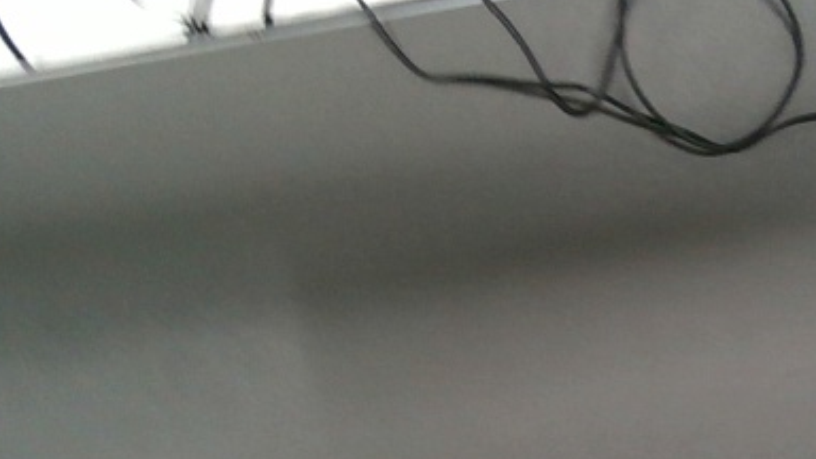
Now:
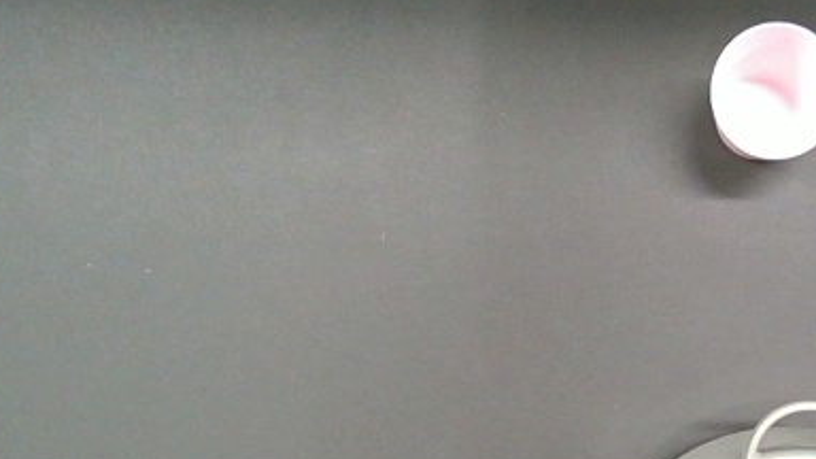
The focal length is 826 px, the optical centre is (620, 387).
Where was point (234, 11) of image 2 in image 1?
[68, 354]
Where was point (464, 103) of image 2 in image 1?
[302, 394]
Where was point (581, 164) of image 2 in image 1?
[424, 427]
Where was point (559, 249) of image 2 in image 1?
out of view
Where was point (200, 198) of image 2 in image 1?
out of view
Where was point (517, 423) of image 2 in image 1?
out of view
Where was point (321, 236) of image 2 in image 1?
out of view
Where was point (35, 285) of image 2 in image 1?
out of view
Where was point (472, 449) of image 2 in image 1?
out of view
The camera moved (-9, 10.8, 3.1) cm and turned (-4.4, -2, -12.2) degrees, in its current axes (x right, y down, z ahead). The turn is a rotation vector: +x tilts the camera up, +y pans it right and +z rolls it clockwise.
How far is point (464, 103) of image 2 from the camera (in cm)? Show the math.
Match in image 1: (302, 394)
Lens distortion: small
Without the rotation = (302, 394) rotated by (4.4, 2, 12.2) degrees = (345, 267)
Shift in y = 267 - 103 = 164 px
Pixels from centre = 267 - 387 = -120 px
Depth = (focal length * move down - pixels from centre * move ahead) / shift = (826 * 10.8 - (-120) * 3.1) / 164 = (8920.8 - (-372)) / 164 = 9292.8 / 164 = 56.7 cm
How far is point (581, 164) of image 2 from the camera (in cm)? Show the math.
Match in image 1: (424, 427)
Lens distortion: small
Without the rotation = (424, 427) rotated by (4.4, 2, 12.2) degrees = (457, 325)
Shift in y = 325 - 164 = 161 px
Pixels from centre = 325 - 387 = -62 px
Depth = (focal length * move down - pixels from centre * move ahead) / shift = (826 * 10.8 - (-62) * 3.1) / 161 = (8920.8 - (-192.2)) / 161 = 9113 / 161 = 56.6 cm
